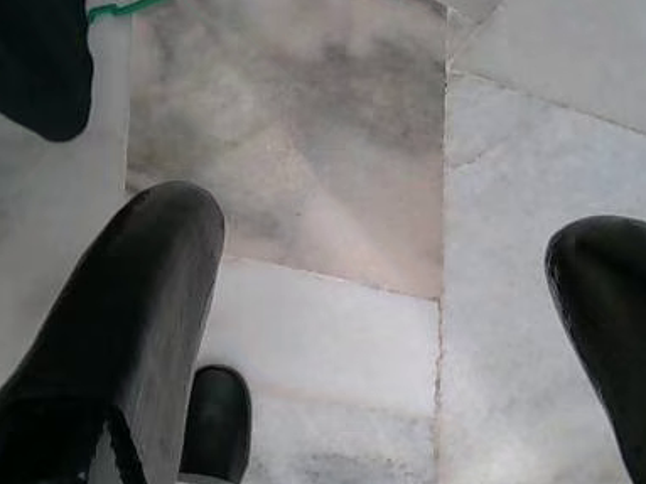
Between pixel [226, 466] and pixel [586, 46], the lens is nearest to pixel [226, 466].
The camera sees pixel [348, 479] at a depth of 25.0 in.
Pixel [422, 4] is at a depth of 27.1 in.
From the lens, pixel [218, 381] is about 24.5 in away.
The distance from the camera to pixel [64, 199] is 25.3 in.
The camera's distance to pixel [395, 206] comes out to 26.2 in.
